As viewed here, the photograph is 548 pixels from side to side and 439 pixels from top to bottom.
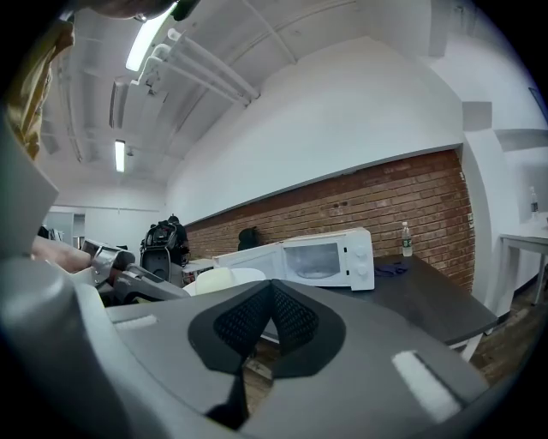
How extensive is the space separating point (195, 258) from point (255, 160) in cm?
239.1

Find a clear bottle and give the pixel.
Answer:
(404,240)

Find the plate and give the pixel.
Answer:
(225, 279)

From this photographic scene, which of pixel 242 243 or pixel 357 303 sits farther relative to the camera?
pixel 242 243

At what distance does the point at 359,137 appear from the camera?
762 mm

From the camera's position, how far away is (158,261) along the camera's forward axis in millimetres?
1007

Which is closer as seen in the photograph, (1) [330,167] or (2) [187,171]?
(1) [330,167]

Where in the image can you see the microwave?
[318, 256]

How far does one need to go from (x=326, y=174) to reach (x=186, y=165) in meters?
3.138

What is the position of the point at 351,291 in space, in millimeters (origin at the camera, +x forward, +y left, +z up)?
(475, -338, -326)

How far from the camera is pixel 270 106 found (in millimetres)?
1222

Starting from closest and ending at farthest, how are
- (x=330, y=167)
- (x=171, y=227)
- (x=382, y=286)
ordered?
(x=382, y=286)
(x=330, y=167)
(x=171, y=227)

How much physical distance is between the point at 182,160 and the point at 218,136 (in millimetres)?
1803

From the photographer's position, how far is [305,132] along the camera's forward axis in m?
0.999

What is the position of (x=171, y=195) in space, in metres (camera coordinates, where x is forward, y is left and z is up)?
(3.242, 3.071, 0.678)

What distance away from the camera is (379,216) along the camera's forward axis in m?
0.804

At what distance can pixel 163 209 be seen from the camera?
3.465m

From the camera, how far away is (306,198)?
3.741ft

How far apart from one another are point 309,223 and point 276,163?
63.3 centimetres

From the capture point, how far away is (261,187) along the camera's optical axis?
1271 millimetres
